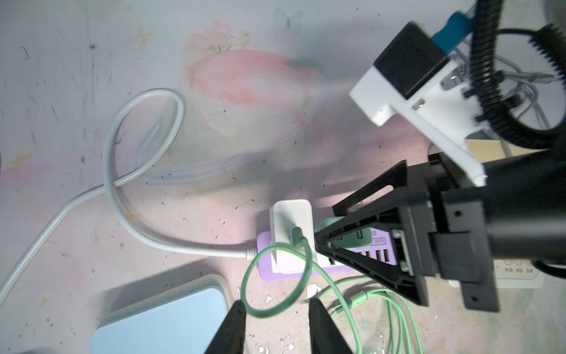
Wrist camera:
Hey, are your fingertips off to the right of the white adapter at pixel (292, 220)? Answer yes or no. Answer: no
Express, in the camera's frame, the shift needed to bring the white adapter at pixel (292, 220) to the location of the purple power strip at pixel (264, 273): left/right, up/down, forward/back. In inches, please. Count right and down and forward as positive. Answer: -1.0, 2.3, 1.5
